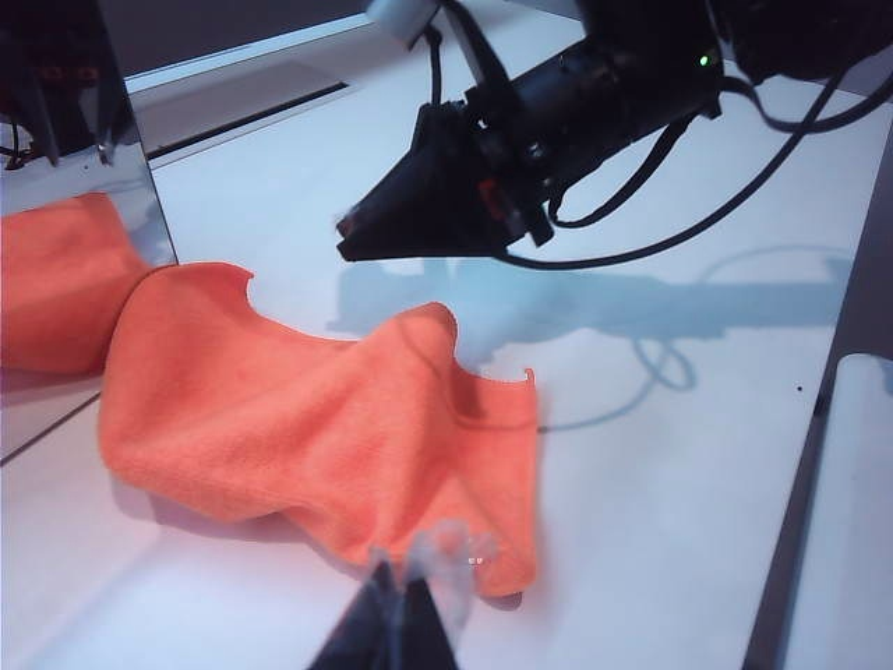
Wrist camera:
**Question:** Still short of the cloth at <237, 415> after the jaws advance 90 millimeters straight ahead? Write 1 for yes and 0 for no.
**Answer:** 1

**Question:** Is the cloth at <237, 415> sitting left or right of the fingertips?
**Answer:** left

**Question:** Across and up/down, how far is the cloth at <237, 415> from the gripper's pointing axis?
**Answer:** 99 millimeters left, 103 millimeters down

